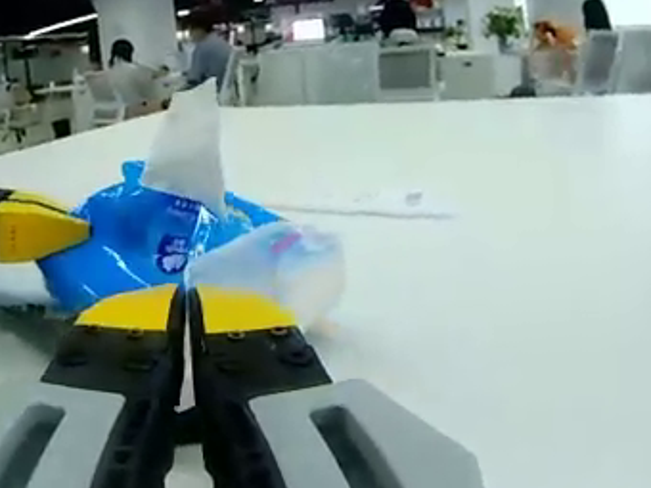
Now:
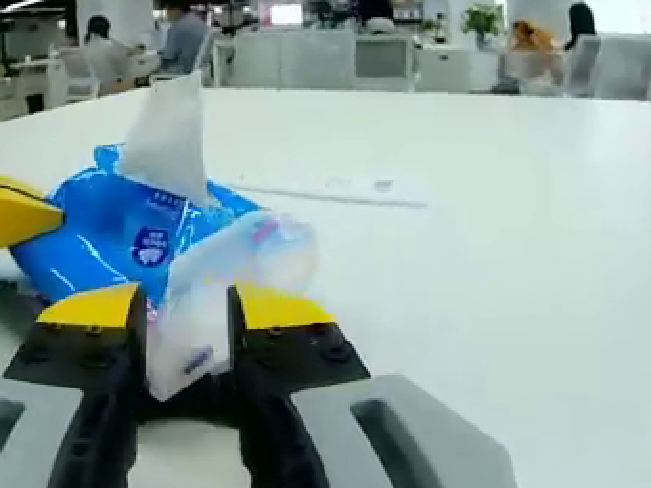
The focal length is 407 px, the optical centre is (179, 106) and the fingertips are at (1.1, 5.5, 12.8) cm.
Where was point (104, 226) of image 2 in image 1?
[130, 238]
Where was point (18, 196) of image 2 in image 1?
[45, 210]
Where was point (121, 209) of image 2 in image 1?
[145, 220]
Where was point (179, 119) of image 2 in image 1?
[197, 129]
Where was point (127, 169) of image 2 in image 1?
[150, 179]
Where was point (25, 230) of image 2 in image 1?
[53, 243]
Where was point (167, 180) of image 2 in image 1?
[187, 188]
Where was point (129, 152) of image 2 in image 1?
[152, 163]
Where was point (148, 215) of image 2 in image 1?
[170, 222]
